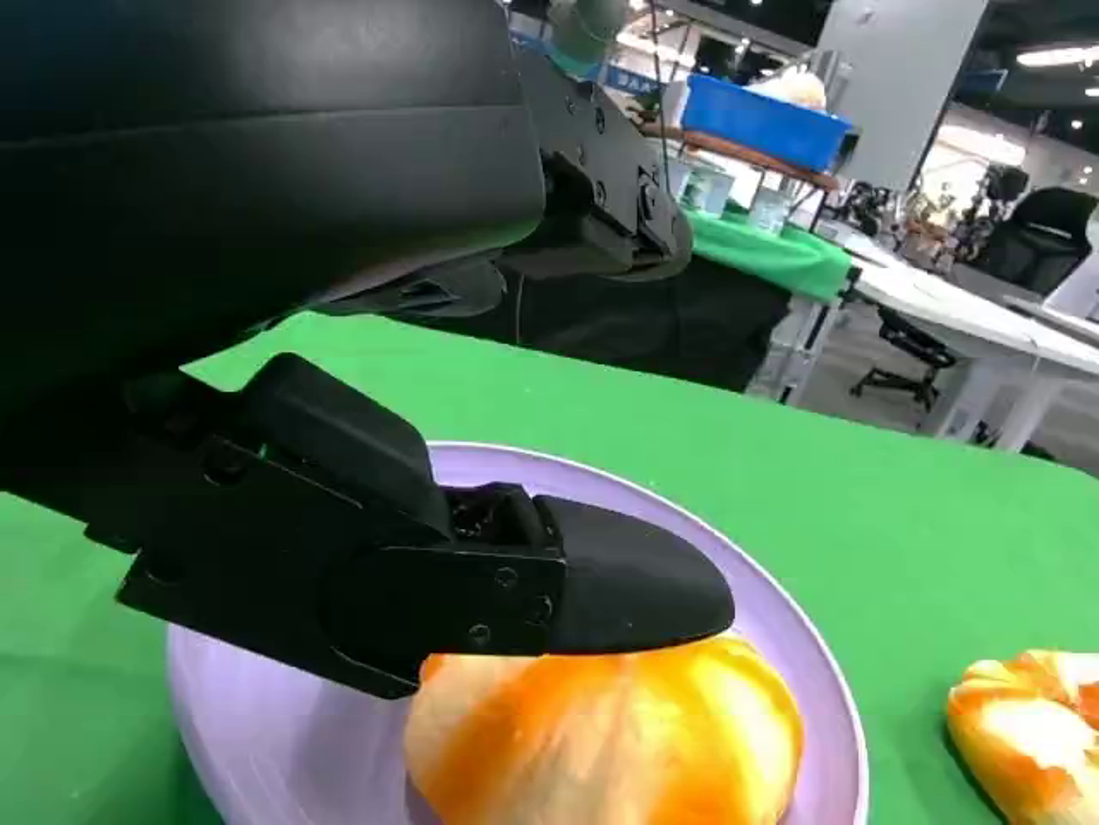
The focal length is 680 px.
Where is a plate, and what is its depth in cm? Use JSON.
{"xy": [821, 664], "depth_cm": 22.0}
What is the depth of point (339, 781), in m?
0.16
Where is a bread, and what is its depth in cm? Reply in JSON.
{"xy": [601, 738], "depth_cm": 14.1}
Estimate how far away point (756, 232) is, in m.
0.92
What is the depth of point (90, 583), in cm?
19.7
